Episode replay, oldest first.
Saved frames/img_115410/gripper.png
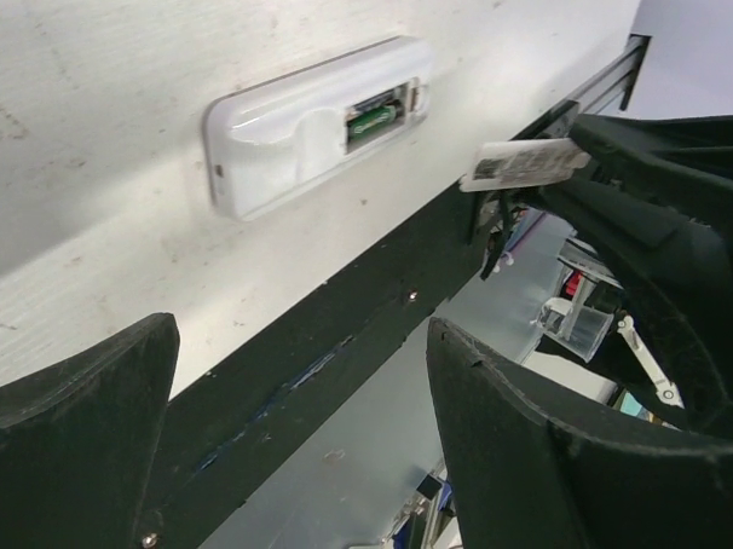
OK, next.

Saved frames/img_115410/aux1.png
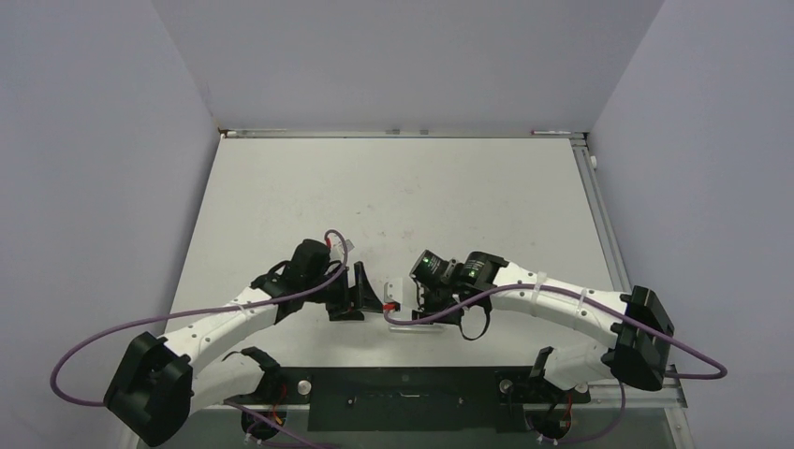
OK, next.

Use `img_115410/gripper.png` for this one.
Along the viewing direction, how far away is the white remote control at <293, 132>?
0.202 m
